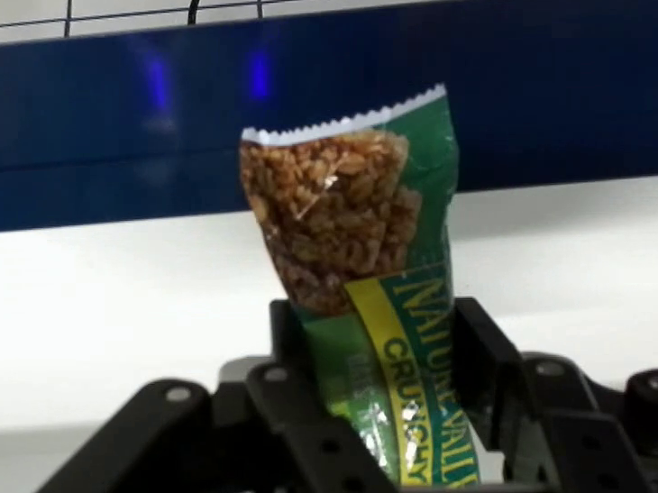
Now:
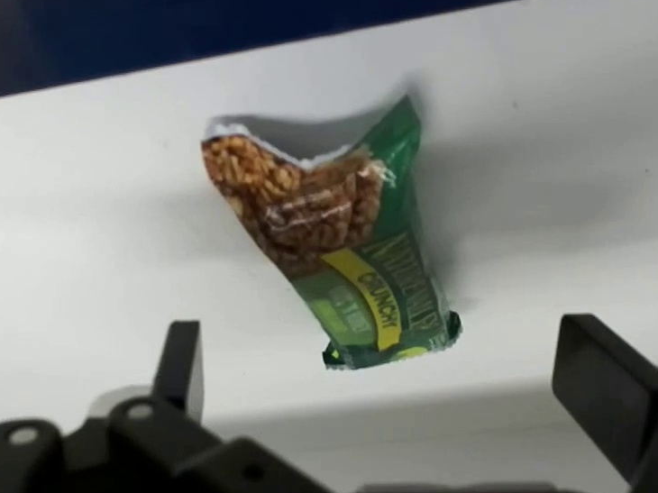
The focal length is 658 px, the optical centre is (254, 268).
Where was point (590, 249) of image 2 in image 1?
hidden
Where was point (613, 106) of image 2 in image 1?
hidden
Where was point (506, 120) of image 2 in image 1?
hidden
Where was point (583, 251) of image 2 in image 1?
hidden
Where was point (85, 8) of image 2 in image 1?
[26, 158]
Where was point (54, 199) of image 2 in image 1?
out of view
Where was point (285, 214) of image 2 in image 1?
moved
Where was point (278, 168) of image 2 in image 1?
moved
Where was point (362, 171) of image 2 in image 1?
moved
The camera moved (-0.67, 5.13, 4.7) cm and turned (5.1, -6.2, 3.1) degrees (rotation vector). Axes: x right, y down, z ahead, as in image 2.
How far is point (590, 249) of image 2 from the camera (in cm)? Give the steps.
In image 1: hidden, so can't triangulate
Depth by eye ≈ 21.8 cm
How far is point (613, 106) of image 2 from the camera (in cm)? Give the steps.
In image 1: hidden, so can't triangulate
Depth by eye ≈ 16.4 cm
